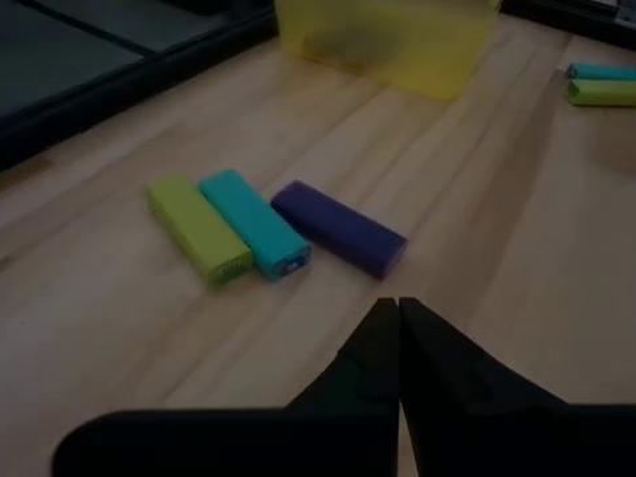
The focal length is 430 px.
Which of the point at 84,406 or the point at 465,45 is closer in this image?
the point at 84,406

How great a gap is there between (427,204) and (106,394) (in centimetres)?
19.4

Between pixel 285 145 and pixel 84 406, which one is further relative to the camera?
pixel 285 145

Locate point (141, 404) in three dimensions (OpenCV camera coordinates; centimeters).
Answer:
(-7.0, 6.6, 17.6)

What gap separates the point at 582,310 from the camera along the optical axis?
0.211 meters

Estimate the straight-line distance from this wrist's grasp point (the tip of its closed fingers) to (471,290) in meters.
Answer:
0.126

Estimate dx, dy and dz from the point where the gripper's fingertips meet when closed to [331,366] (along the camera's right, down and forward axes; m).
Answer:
(-0.018, 0.000, -0.039)

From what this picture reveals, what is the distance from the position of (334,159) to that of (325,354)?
144mm

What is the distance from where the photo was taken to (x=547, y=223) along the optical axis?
255mm

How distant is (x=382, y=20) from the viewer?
0.325 m

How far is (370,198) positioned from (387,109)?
109mm

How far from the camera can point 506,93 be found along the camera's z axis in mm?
368

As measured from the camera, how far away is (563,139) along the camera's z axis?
1.055 feet

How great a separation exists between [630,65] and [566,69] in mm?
85

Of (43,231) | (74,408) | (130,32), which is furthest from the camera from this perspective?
(130,32)

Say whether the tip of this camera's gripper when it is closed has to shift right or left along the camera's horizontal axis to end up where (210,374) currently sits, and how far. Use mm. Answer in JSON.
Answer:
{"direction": "left", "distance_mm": 66}

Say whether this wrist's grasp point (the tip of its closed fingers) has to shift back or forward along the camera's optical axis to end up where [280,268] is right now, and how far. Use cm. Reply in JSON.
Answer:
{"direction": "forward", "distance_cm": 10.8}

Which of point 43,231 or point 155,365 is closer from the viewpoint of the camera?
point 155,365

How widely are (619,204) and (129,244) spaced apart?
304 millimetres

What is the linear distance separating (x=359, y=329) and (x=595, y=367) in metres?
0.167

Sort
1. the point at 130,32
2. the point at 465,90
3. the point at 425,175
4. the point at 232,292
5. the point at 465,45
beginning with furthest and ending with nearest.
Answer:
the point at 130,32 → the point at 465,90 → the point at 465,45 → the point at 425,175 → the point at 232,292

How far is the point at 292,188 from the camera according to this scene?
248 millimetres

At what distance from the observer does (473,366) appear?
2.60 inches

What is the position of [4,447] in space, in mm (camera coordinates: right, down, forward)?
(-113, 76, 166)

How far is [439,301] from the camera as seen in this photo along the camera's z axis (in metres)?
0.213

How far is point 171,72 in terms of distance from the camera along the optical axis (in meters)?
0.343

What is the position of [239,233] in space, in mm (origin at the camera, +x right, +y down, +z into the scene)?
(-40, -2, 226)
